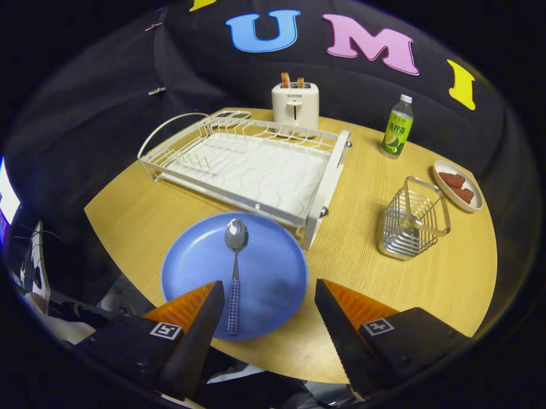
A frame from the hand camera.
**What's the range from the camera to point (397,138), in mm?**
365 millimetres

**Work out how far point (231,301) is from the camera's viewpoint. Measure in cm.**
19.5 centimetres

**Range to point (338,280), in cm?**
21.7 centimetres

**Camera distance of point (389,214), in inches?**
9.6 inches

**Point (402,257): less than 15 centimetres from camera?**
nope

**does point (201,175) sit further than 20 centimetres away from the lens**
yep

